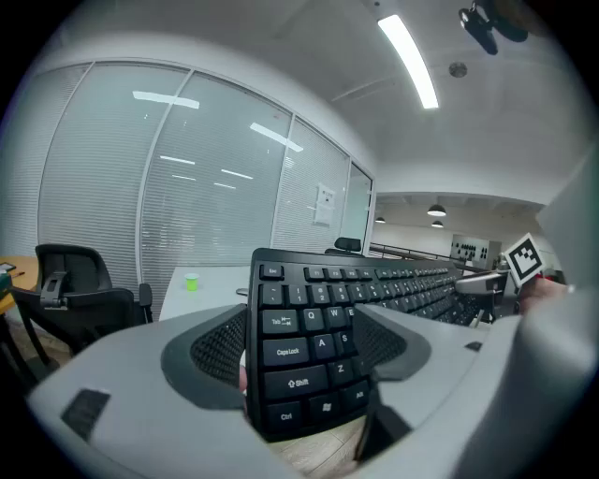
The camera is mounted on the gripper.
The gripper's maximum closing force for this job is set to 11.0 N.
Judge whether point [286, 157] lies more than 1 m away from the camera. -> yes
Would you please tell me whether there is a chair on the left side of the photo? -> Yes, there is.
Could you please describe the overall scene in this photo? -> A gripper is holding a black computer keyboard up in front of the camera in an office-like room. Behind it are glass partitions with blinds, a black chair on the left, and a white table with a small green cup on it. Bright strip lighting and dark hanging lamps can be seen overhead.
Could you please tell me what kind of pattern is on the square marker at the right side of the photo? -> A black-and-white blocky, code-like pattern
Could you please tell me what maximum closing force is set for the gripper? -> 11.0 N
